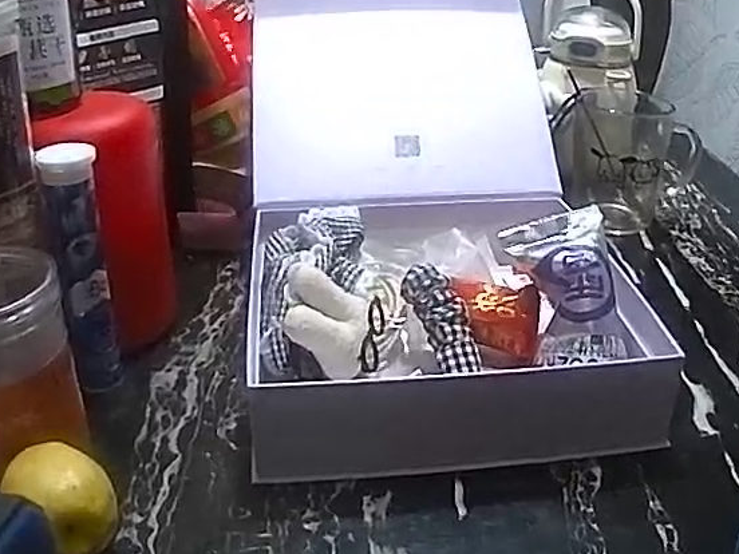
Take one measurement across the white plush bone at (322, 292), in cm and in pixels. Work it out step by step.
Actual span: about 5.0 cm
Edges: (286, 275), (367, 315)
Apparent span = sqrt((367 - 286)^2 + (315 - 275)^2) = 90 px
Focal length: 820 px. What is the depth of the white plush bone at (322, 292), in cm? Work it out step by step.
Distance = focal length * actual span / apparent span = 820 * 5.0 / 90 = 45.6 cm
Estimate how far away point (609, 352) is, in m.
0.445
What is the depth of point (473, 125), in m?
0.610
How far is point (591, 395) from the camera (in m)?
0.400
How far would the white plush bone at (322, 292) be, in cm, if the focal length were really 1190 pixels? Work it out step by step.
Distance = focal length * actual span / apparent span = 1190 * 5.0 / 90 = 66.1 cm
